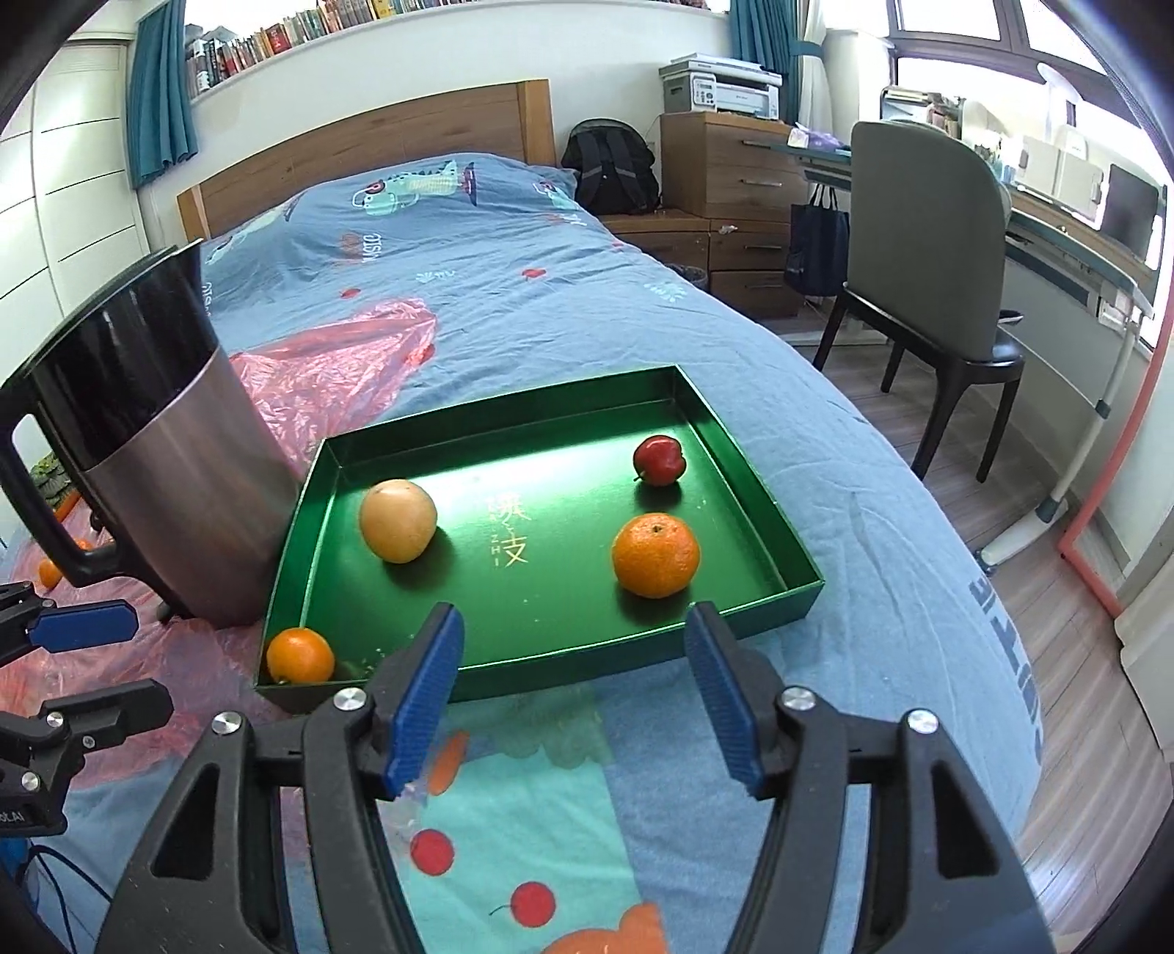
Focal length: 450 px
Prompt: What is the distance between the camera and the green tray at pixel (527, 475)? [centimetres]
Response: around 32 cm

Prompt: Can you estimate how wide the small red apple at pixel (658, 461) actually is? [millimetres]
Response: around 32 mm

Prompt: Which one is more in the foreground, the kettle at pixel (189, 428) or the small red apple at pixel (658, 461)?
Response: the kettle

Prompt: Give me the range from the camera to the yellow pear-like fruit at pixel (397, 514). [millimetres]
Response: around 248 mm

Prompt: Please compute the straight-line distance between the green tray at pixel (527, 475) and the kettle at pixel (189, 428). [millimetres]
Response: around 225 mm

